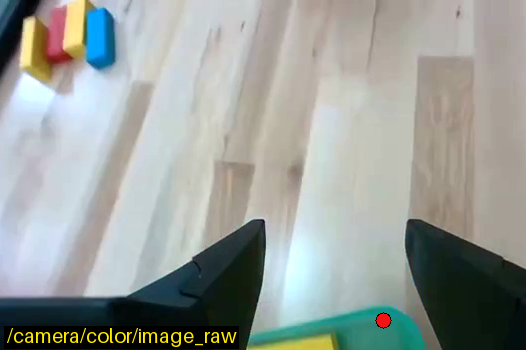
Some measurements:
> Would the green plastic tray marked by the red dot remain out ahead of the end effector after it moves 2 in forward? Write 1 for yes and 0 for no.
1
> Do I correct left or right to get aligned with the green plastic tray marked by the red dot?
Right.
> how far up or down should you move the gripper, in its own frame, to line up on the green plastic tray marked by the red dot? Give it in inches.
4.4 in down.
